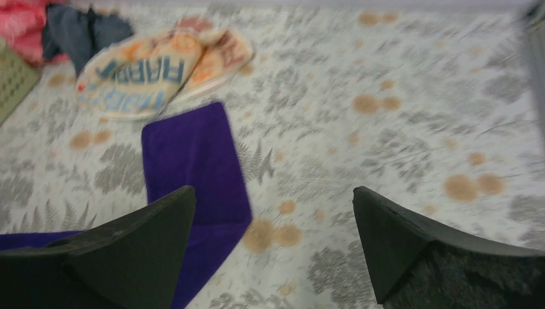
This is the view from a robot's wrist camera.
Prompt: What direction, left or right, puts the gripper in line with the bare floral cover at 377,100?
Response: Should be right.

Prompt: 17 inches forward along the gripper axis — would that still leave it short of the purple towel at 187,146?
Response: No.

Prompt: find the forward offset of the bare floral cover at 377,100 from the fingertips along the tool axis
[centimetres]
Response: The bare floral cover at 377,100 is 27.8 centimetres ahead.

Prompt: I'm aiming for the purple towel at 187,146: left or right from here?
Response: Left.

